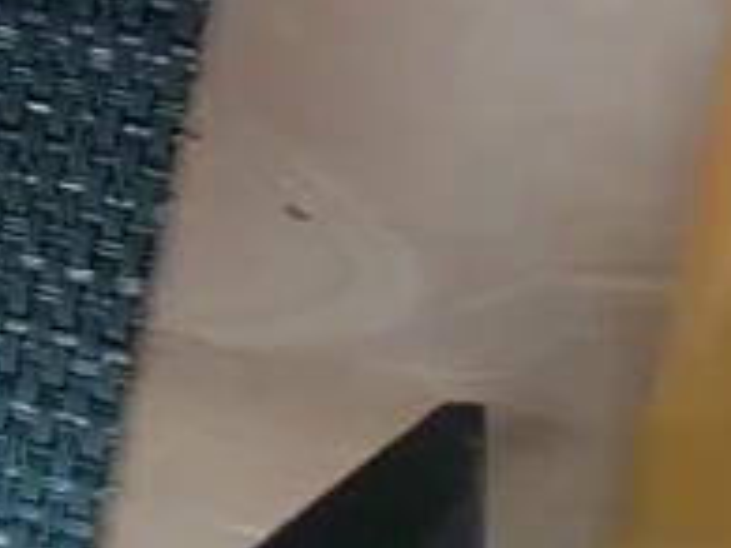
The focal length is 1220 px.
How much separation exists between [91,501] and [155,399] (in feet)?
0.039

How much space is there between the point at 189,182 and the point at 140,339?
16 mm

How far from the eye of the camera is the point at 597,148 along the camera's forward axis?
103 millimetres

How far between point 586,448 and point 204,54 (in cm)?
5.0

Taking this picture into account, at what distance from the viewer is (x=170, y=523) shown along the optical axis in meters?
0.119

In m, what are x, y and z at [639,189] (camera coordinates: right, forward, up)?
(0.024, 0.102, 0.007)

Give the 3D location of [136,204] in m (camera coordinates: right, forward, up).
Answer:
(-0.020, 0.118, 0.007)

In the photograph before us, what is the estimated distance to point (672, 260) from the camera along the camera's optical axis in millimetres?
102

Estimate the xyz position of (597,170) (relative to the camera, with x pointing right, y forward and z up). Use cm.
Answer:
(2.0, 10.4, 0.9)

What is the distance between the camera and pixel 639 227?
0.103m

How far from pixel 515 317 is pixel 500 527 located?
19 mm

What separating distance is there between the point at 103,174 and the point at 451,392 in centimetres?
3.9

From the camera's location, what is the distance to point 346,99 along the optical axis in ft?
0.363

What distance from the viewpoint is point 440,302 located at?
10.9 centimetres

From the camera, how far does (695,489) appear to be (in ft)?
0.315

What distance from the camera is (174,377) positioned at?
118mm

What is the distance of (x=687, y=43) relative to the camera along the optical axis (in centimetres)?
10.0
